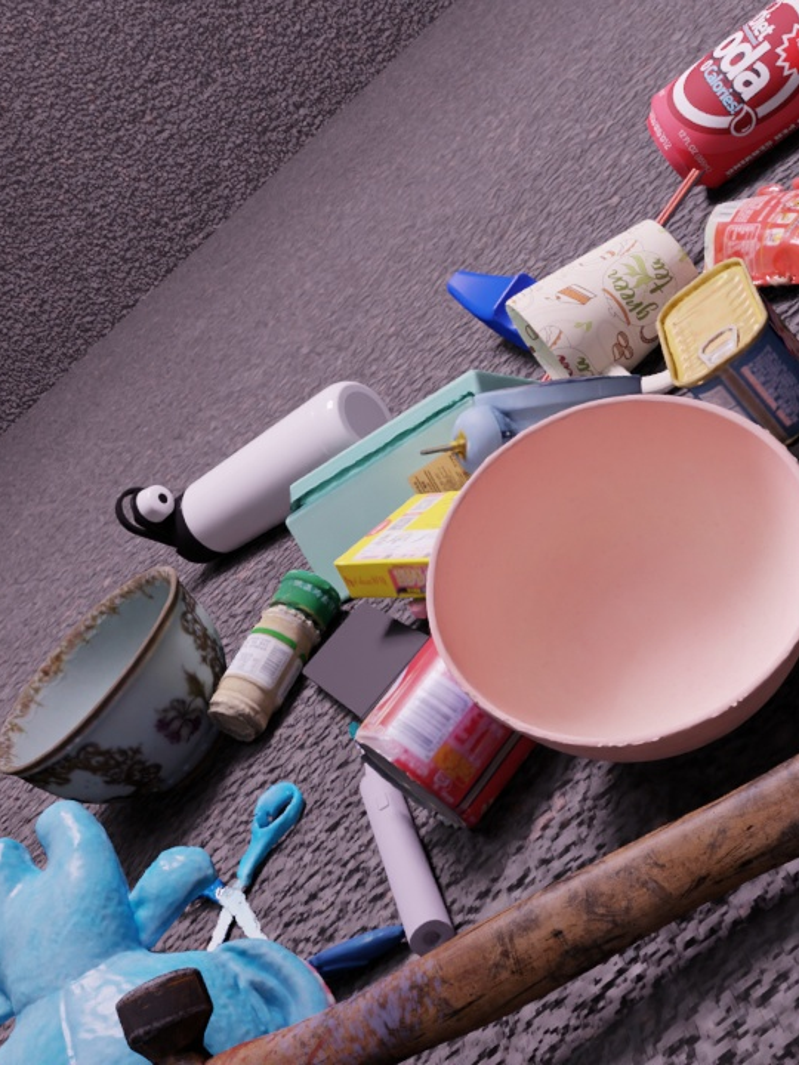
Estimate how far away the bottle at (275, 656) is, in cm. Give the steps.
Opposite edges: (322, 578), (225, 733)
True size across the view ≈ 11.3 cm
Size in the image = √((322 − 225)² + (733 − 578)²) = 183 px
Focal length ≈ 1360 px
Distance = focal length × true size ÷ size in the image = 1360 × 11.3 ÷ 183 = 84.0 cm
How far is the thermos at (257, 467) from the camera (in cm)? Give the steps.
Opposite edges: (125, 530), (382, 399)
True size across the view ≈ 22.3 cm
Size in the image = √((382 − 125)² + (530 − 399)²) = 288 px
Distance = focal length × true size ÷ size in the image = 1360 × 22.3 ÷ 288 = 105.3 cm
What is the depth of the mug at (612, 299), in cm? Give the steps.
Opposite edges: (532, 355), (692, 261)
True size across the view ≈ 10.8 cm
Size in the image = √((692 − 532)² + (355 − 261)²) = 186 px
Distance = focal length × true size ÷ size in the image = 1360 × 10.8 ÷ 186 = 79.0 cm
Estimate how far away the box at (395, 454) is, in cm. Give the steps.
Opposite edges: (485, 371), (311, 569)
True size across the view ≈ 16.3 cm
Size in the image = √((485 − 311)² + (569 − 371)²) = 264 px
Distance = focal length × true size ÷ size in the image = 1360 × 16.3 ÷ 264 = 84.0 cm
